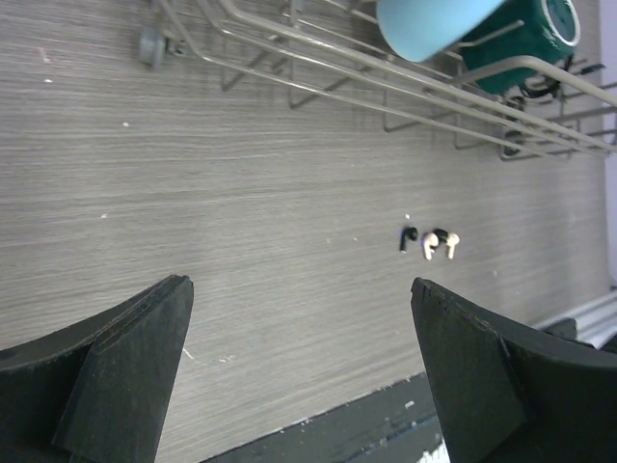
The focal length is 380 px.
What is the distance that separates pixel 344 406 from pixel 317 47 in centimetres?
34.2

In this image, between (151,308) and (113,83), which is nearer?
(151,308)

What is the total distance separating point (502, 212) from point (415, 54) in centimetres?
27.7

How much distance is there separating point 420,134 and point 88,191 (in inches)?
14.03

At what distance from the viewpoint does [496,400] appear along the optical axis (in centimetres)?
8.2

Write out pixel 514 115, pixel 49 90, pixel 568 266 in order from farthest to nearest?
pixel 568 266, pixel 514 115, pixel 49 90

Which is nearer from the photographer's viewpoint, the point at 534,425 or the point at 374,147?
the point at 534,425

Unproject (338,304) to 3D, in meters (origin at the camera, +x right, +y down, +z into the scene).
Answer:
(0.030, 0.073, 0.392)

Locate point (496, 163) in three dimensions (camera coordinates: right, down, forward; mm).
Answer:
(262, -98, 528)

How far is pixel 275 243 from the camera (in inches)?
14.00

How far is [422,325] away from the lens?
0.133 meters

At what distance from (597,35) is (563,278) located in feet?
1.447

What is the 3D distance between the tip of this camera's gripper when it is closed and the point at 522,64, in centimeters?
18.5

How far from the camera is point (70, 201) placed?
0.273 metres

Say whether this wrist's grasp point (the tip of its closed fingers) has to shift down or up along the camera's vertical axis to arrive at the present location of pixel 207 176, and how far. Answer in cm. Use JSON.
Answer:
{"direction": "up", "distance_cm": 6.7}

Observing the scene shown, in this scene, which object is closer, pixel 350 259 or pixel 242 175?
pixel 242 175

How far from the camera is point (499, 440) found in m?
0.081

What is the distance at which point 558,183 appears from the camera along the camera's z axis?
614 mm

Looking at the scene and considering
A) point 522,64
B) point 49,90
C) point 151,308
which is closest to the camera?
point 151,308

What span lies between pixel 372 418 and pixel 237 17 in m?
0.399

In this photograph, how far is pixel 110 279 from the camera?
0.286 meters

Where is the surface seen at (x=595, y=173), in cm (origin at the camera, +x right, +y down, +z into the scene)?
(52.0, -11.0, 68.0)

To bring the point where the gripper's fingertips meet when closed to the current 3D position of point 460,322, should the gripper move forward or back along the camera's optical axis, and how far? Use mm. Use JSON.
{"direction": "back", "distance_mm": 49}

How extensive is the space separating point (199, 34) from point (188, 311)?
0.263 m

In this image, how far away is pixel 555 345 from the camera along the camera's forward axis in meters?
0.075

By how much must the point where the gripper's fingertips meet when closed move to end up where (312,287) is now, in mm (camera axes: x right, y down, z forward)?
(7, 36, 227)

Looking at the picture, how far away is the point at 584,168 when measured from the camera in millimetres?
659
